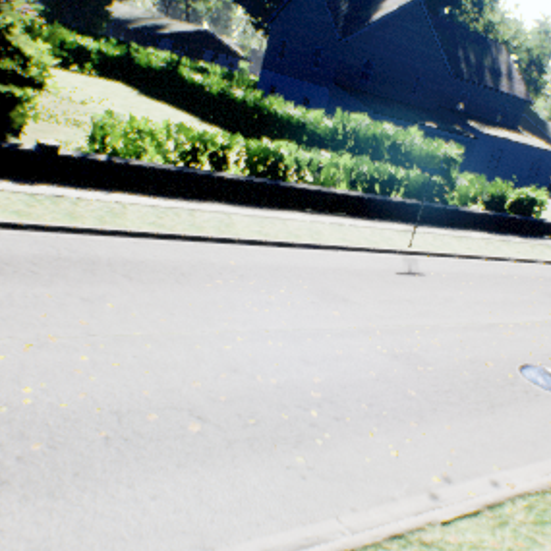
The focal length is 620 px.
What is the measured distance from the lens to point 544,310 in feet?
49.6

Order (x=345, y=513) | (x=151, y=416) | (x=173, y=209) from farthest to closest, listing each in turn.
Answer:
(x=173, y=209) → (x=151, y=416) → (x=345, y=513)

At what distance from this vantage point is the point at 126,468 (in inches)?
253

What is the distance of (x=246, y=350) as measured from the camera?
30.7 feet

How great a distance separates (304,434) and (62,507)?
9.32 feet

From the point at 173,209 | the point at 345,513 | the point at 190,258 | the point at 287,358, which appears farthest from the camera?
the point at 173,209

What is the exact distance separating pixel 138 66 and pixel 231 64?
103ft

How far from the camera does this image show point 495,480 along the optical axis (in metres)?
7.49

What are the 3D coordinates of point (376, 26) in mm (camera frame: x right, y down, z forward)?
(6965, -17065, 40795)

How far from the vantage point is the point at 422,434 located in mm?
8152

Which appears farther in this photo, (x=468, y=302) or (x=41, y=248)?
(x=468, y=302)

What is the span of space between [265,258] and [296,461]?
24.0 feet

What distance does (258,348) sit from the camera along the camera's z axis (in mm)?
9514

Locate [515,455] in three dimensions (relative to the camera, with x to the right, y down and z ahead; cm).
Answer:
(327, 242, 814)

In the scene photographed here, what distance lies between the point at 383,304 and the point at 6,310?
22.8 ft

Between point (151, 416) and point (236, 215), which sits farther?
point (236, 215)

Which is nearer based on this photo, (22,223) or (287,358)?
(287,358)

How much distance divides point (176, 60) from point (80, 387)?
5912 cm

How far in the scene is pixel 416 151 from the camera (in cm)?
2411

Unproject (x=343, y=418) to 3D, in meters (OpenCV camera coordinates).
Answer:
(0.93, 1.85, 8.12)

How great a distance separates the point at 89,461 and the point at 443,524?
11.8 ft

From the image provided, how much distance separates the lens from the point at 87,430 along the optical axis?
6876 millimetres

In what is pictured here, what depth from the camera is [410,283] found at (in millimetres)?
14662
